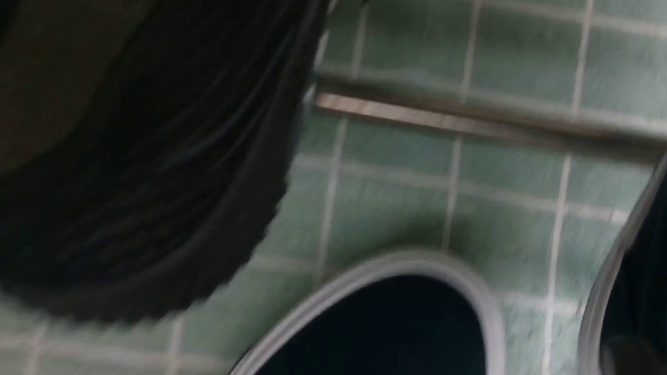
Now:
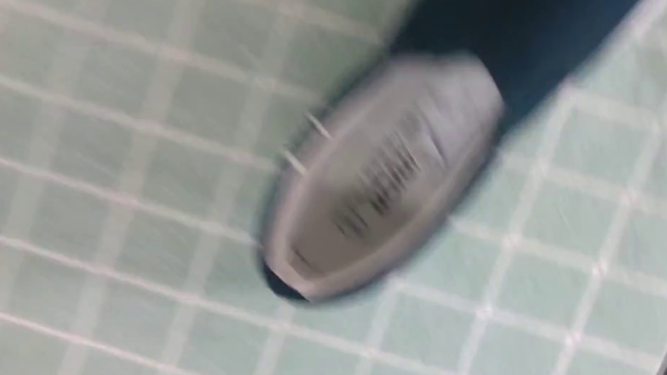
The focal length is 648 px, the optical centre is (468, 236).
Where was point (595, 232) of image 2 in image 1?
out of view
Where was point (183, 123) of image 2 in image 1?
out of view
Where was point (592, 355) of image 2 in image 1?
out of view
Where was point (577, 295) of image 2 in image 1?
out of view
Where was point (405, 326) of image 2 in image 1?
out of view
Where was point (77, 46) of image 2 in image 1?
out of view
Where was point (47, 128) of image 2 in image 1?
out of view
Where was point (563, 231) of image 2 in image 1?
out of view
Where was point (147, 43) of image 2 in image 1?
out of view
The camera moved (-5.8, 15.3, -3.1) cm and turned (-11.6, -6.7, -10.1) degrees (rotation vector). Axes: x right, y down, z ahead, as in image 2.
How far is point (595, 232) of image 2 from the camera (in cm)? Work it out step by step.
Match in image 1: out of view, so can't triangulate
Estimated depth ≈ 31.8 cm
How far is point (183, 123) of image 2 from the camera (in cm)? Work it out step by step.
Match in image 1: out of view, so can't triangulate
Estimated depth ≈ 32.2 cm
